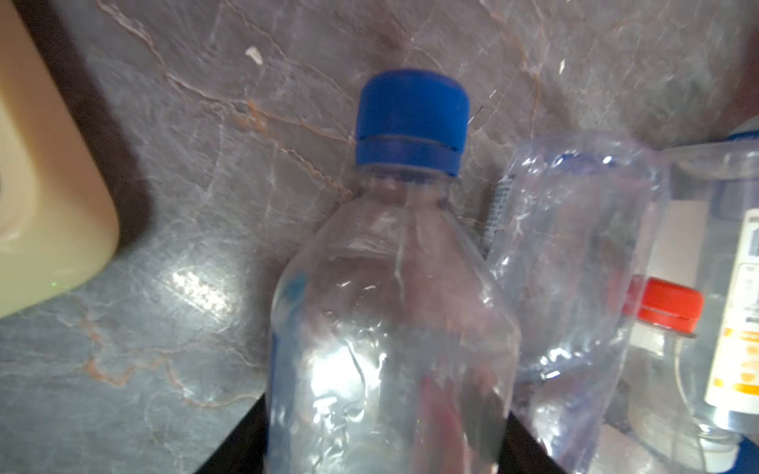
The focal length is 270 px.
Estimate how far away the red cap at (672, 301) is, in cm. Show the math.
Physical size ≈ 1.7 cm
Edges: (665, 326), (677, 285)
Size in pixels = √((677 − 665)² + (326 − 285)²) = 43 px
Distance = focal length × physical size ÷ size in pixels = 270 × 1.7 ÷ 43 = 10.7 cm
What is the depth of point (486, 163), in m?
0.124
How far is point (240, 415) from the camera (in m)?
0.111
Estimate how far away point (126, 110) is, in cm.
8.7
